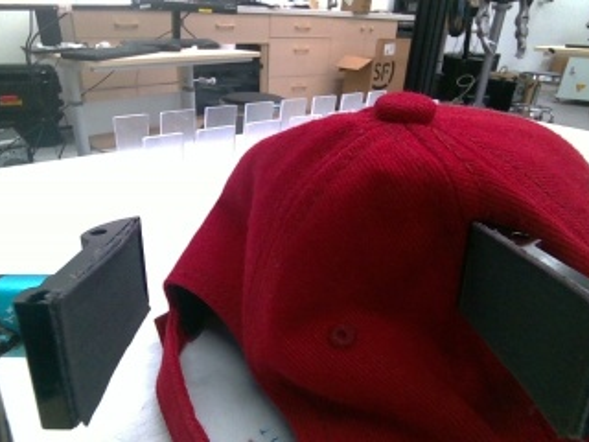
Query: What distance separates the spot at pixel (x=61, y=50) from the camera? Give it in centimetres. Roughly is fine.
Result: 132
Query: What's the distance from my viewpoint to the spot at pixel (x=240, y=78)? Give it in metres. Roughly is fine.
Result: 2.93
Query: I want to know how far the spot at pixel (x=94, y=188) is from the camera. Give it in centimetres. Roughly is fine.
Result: 33
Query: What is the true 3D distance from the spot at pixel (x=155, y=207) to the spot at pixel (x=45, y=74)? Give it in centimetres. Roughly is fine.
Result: 256
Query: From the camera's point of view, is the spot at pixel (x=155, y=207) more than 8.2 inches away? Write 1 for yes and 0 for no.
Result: 1
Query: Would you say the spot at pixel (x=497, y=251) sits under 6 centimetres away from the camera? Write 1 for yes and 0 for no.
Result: 0
